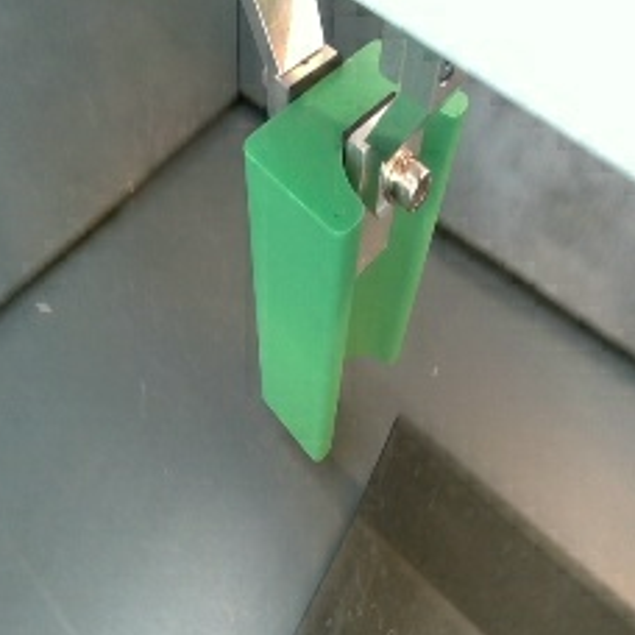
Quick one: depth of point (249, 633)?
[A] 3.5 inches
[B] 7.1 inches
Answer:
[B] 7.1 inches
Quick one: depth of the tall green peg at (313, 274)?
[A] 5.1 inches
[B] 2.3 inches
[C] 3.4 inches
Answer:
[A] 5.1 inches
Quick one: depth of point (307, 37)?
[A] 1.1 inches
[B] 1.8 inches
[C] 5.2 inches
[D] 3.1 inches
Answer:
[C] 5.2 inches
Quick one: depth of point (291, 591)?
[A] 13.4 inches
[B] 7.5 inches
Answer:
[B] 7.5 inches
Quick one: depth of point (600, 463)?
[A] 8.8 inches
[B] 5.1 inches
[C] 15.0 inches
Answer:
[A] 8.8 inches
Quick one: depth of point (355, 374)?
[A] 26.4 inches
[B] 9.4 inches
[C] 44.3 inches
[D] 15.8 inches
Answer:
[B] 9.4 inches
